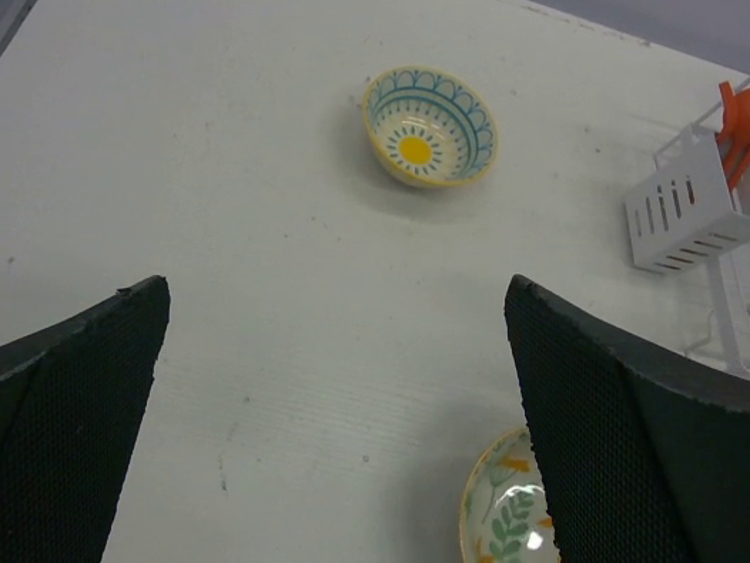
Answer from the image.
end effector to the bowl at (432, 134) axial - 33.1 cm
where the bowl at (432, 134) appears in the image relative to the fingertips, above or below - Above
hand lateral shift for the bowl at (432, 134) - Right by 7.8 cm
